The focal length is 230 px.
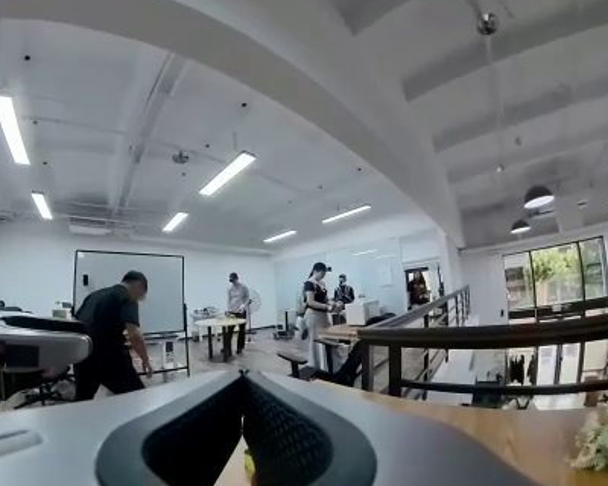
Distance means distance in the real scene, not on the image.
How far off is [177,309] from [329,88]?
254.8cm

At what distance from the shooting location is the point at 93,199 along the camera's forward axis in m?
3.71

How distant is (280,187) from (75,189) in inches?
178.85

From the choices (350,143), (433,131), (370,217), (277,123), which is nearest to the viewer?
(350,143)

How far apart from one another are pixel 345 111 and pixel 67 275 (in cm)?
632.2

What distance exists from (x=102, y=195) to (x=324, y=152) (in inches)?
185.49

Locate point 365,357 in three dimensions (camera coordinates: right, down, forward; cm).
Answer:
(32.1, 55.2, 106.4)

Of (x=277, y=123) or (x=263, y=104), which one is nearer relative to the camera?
(x=263, y=104)

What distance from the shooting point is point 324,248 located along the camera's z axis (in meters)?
6.84

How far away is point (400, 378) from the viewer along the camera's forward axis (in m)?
0.94

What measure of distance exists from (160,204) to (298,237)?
4158 mm

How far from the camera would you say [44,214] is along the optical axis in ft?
8.70

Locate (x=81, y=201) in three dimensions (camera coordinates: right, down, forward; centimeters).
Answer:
(-486.6, -109.4, 360.9)

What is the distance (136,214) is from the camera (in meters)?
4.82

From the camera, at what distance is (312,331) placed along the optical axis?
311.8cm

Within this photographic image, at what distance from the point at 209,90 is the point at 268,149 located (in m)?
1.61

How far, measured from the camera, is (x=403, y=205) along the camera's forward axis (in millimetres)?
6038

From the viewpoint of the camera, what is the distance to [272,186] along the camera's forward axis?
17.155 feet

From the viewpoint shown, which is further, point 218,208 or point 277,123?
point 218,208

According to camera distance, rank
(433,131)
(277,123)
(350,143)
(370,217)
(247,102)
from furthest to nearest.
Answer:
(370,217)
(433,131)
(277,123)
(247,102)
(350,143)

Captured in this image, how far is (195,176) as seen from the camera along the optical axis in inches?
166.37

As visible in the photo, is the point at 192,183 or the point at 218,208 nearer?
the point at 192,183

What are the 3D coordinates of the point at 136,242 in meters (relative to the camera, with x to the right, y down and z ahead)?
(-4.342, -0.099, 4.964)
